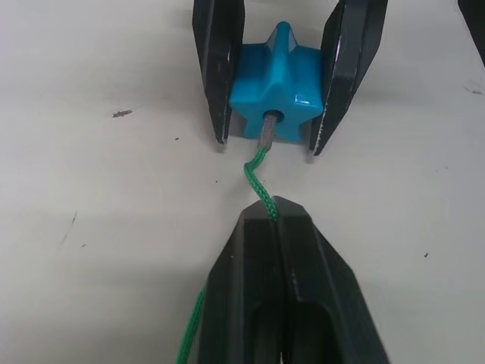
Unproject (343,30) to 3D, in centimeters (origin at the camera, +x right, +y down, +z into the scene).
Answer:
(3.2, -4.8, 9.4)

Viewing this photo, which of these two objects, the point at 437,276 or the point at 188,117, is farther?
the point at 188,117

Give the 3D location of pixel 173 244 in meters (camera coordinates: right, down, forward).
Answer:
(-0.021, 0.020, 0.094)

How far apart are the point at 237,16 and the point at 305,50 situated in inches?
1.10

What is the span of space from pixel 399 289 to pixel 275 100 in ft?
0.233

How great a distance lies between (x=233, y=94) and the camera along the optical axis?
101 millimetres

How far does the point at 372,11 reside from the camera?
95mm

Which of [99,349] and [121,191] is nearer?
[99,349]

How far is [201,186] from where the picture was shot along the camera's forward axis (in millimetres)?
105

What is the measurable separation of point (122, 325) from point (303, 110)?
0.085 meters

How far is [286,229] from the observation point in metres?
0.073

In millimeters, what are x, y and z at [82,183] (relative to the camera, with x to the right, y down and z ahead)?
(-55, 1, 103)

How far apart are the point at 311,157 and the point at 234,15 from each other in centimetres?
5.6

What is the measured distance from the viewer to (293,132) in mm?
111

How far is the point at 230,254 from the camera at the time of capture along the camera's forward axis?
0.228ft

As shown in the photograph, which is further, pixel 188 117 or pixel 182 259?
pixel 188 117

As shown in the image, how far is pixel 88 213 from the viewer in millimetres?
98

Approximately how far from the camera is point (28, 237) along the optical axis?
0.093m

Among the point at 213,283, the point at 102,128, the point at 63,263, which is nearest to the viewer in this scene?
the point at 213,283

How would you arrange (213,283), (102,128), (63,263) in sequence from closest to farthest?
(213,283) < (63,263) < (102,128)

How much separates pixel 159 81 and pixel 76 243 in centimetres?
7.3

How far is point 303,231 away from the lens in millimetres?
71

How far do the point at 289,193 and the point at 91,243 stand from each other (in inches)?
2.63
